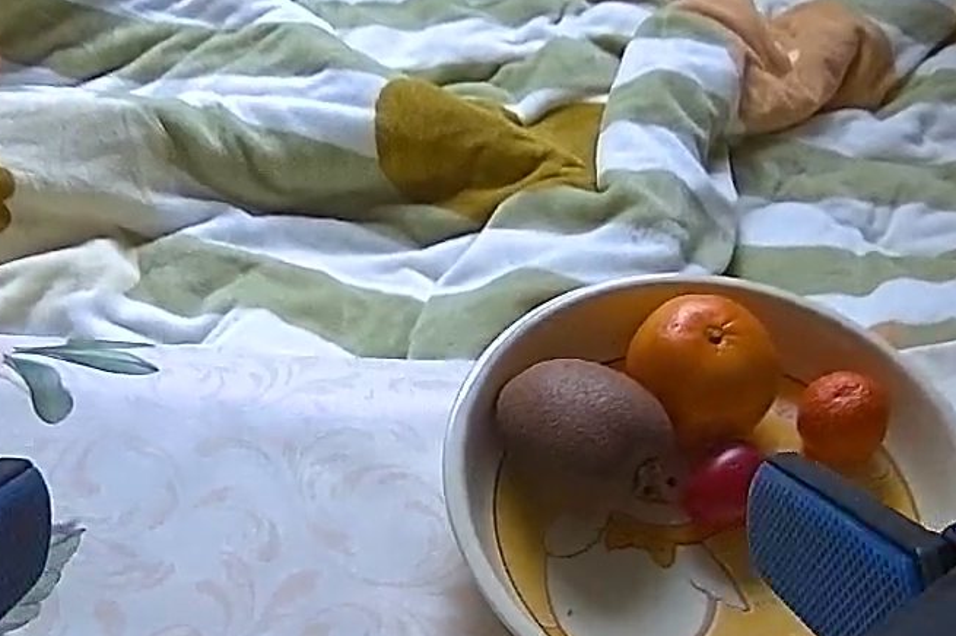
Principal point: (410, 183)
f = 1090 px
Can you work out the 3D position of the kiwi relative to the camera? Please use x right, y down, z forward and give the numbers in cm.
5.9, 6.6, 34.7

